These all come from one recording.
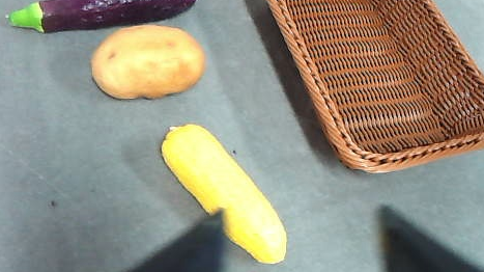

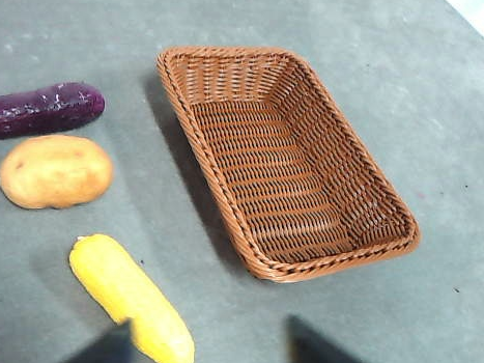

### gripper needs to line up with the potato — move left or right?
Left

